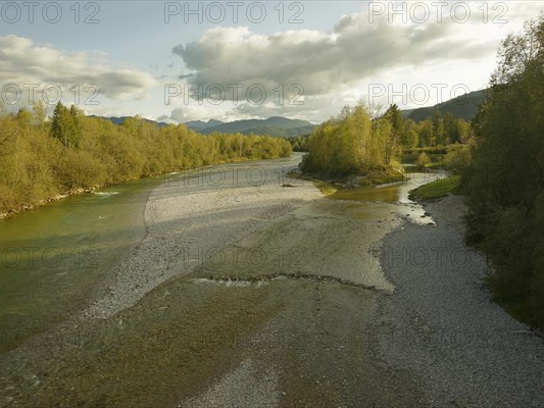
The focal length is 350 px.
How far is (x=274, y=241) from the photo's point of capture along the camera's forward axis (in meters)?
32.4

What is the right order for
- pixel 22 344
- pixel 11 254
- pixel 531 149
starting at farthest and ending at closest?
1. pixel 11 254
2. pixel 531 149
3. pixel 22 344

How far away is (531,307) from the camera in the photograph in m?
17.3

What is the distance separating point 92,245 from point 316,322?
895 inches

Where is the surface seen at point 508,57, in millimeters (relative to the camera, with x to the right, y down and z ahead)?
(16947, -10487, 25336)

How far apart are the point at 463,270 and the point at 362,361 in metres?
13.5

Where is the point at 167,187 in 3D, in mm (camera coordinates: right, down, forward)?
(-21187, -3422, 70422)

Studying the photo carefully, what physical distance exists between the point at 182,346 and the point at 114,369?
298cm

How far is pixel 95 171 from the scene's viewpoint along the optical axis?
222 ft

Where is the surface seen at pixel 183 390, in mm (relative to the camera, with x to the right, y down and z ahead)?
(-3429, 7188, 13372)

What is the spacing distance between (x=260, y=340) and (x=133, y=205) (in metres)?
39.4

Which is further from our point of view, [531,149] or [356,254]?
[356,254]

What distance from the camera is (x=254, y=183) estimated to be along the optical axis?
73.6 meters

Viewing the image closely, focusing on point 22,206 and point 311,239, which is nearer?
point 311,239

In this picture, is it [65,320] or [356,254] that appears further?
[356,254]

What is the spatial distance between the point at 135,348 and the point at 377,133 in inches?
2787

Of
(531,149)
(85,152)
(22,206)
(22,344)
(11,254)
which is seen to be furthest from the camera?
(85,152)

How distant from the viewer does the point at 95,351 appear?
15.7m

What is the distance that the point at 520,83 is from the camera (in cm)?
2212

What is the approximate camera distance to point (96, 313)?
19024mm

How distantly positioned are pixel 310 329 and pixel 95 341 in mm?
10490

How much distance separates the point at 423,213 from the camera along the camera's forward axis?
145 ft

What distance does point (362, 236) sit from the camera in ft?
113
